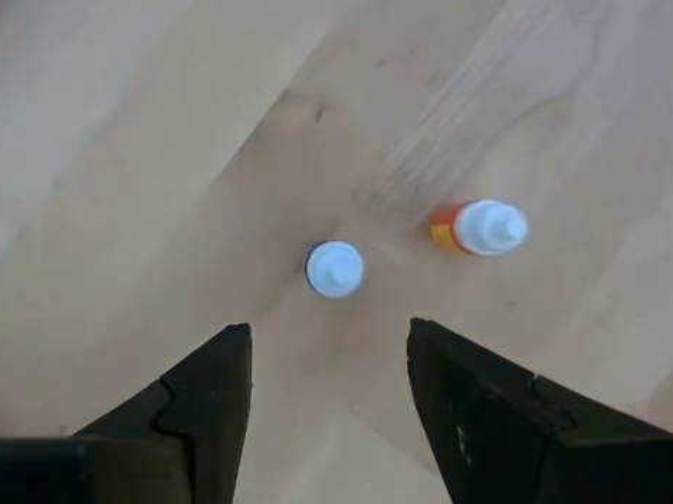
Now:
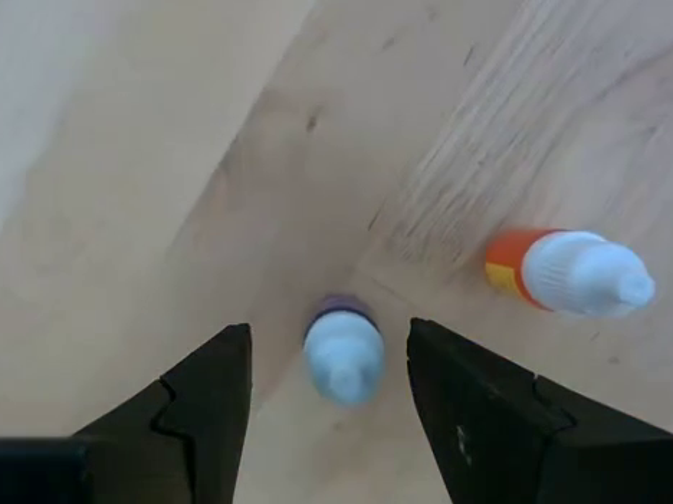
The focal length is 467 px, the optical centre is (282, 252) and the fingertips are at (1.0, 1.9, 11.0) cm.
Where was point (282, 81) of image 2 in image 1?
[299, 82]
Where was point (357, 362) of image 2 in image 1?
[343, 271]
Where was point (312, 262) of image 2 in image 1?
[309, 215]
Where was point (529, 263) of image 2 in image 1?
[459, 221]
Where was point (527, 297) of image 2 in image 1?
[456, 245]
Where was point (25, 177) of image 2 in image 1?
[92, 133]
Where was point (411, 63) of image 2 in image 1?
[393, 81]
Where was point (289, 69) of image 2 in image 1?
[306, 74]
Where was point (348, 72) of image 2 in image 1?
[348, 82]
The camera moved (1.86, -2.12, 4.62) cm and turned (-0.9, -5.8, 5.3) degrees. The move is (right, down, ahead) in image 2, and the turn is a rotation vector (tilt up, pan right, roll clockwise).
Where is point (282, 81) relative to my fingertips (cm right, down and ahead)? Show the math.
In image 1: (299, 82)
Lens distortion: small
Corrected for the turn = (299, 82) rotated by (0.9, 5.8, -5.3) degrees = (330, 69)
Shift in x = 330 - 282 = 48 px
Pixels from centre = 330 - 282 = 48 px
Depth = (focal length × move right - pixels from centre × move ahead) / shift = (467 × 1.86 - 48 × 4.62) / 48 = (868.62 - 221.76) / 48 = 646.86 / 48 = 13.5 cm
Right of the camera = (x - centre x) × depth / focal length = (282 - 282) × 13.5 / 467 = 0.0 cm
Down from the camera = (y - centre y) × depth / focal length = (81 - 252) × 13.5 / 467 = -4.9 cm
Offset = (right, down, depth) - fingertips = (0.0, -4.9, 13.5) - (1.0, 1.9, 11.0) = (-1.0, -6.8, 2.5) cm
Is that point where the fingertips would close? no
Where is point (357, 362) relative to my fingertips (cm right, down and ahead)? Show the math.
In image 1: (343, 271)
Lens distortion: small
Corrected for the turn = (343, 271) rotated by (0.9, 5.8, -5.3) degrees = (393, 256)
Shift in y = 256 - 362 = -106 px
Pixels from centre = 256 - 252 = 4 px
Depth = (focal length × move down - pixels from centre × move ahead) / shift = (467 × (-2.12) - 4 × 4.62) / (-106) = (-990.04 - 18.48) / (-106) = -1008.52 / (-106) = 9.5 cm
Right of the camera = (x - centre x) × depth / focal length = (357 - 282) × 9.5 / 467 = 1.5 cm
Down from the camera = (y - centre y) × depth / focal length = (362 - 252) × 9.5 / 467 = 2.2 cm
Offset = (right, down, depth) - fingertips = (1.5, 2.2, 9.5) - (1.0, 1.9, 11.0) = (0.5, 0.3, -1.5) cm
Is that point where the fingertips would close? yes
